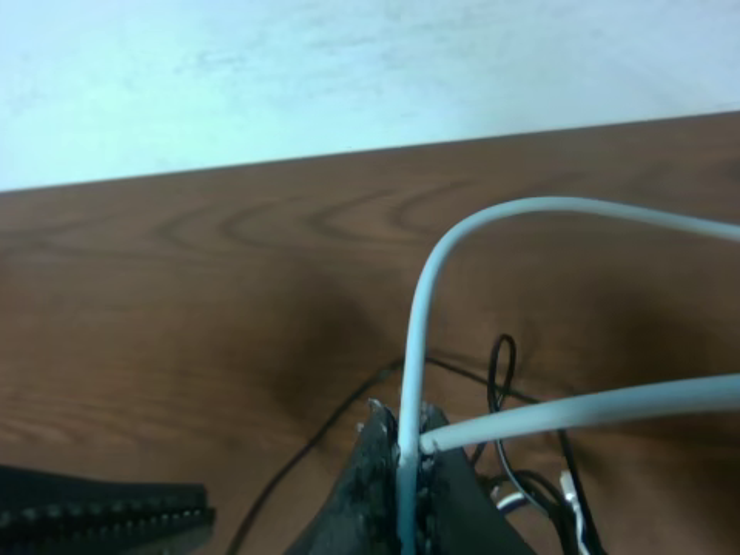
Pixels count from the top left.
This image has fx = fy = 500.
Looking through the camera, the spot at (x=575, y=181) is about 49 cm away.
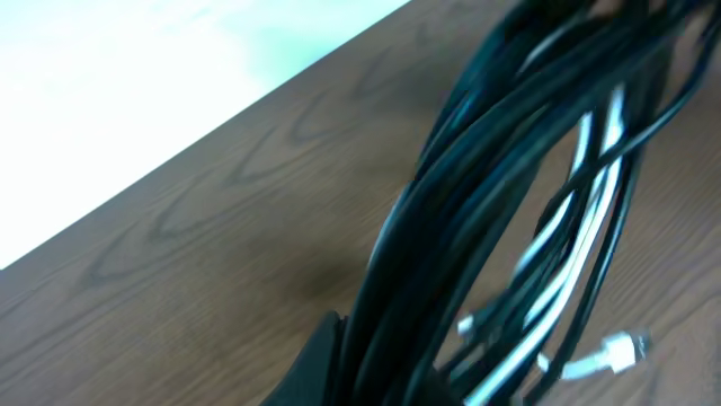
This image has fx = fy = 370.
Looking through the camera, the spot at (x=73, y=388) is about 35 cm away.
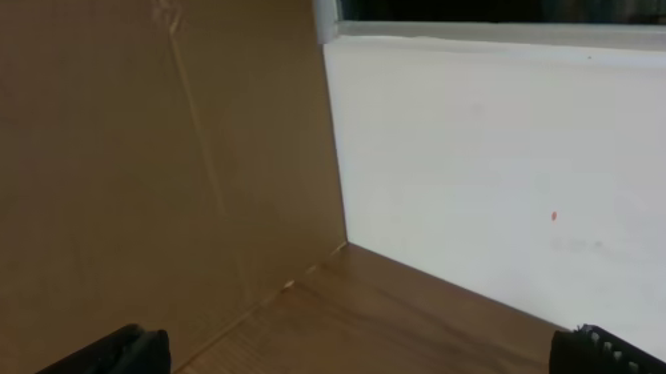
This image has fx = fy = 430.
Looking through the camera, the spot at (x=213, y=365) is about 58 cm away.
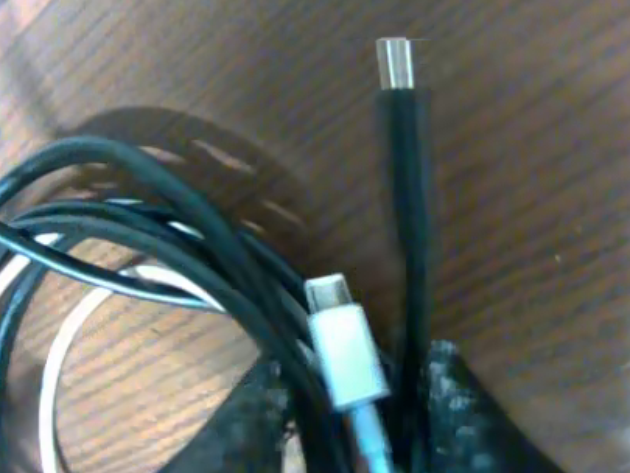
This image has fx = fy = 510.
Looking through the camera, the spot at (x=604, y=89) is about 8 cm away.
